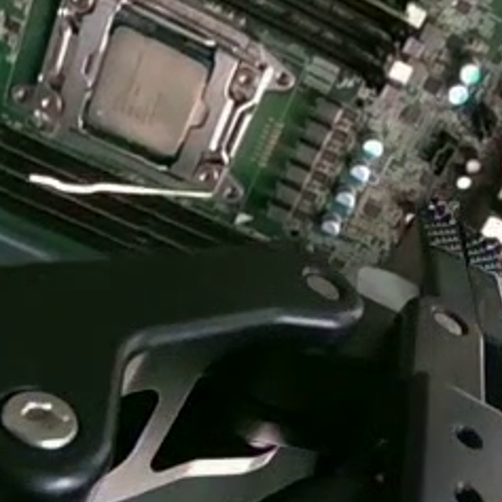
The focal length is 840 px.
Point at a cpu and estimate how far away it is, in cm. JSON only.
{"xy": [153, 81], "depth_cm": 33.4}
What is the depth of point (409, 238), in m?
0.158
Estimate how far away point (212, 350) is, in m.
0.097
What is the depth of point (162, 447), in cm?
10.4
